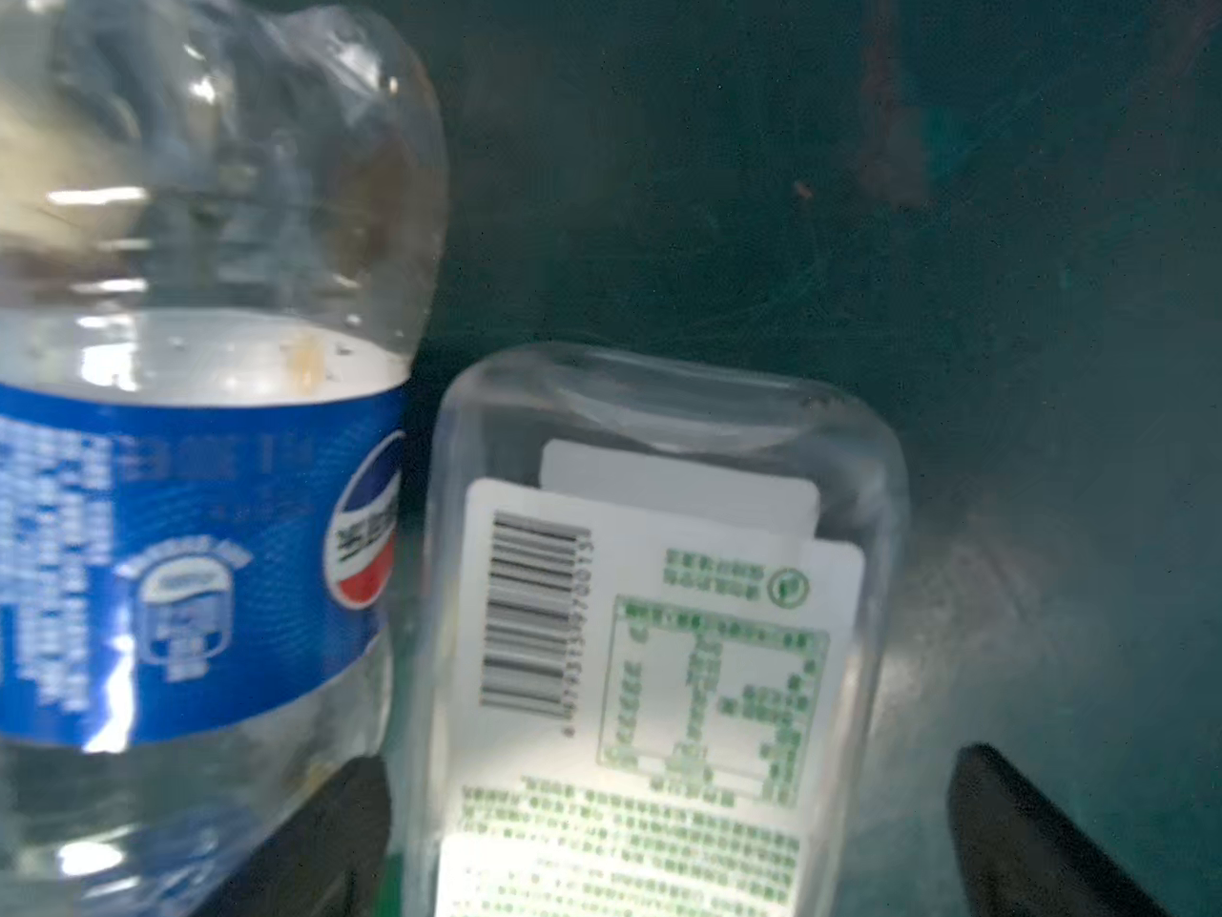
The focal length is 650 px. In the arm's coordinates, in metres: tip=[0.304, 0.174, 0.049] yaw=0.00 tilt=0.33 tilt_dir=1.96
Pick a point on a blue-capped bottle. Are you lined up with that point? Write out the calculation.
Blue-capped bottle: at (159, 173)
Spot straight below the gripper: (643, 794)
Error right in the picture ≈ -0.051 m
Error up in the picture ≈ 0.080 m
Picture right, in the arm's axes = (cos(yaw), sin(yaw)) = (cos(0.00), sin(0.00)) = (1.000, 0.000)
Picture up, in the arm's axes = (-sin(yaw), cos(yaw)) = (0.000, 1.000)
Move = error right × picture right + error up × picture up = -0.051 × (1.000, 0.000) + 0.080 × (0.000, 1.000) = (-0.051, 0.080) m
New position = tip + move = (0.304, 0.174) + (-0.051, 0.080) = (0.253, 0.254) m
Distance to move = √((-0.051)² + 0.080²) = 0.095 m
Lined up (within 0.02 m)? 0.095 ≥ 0.02, so no
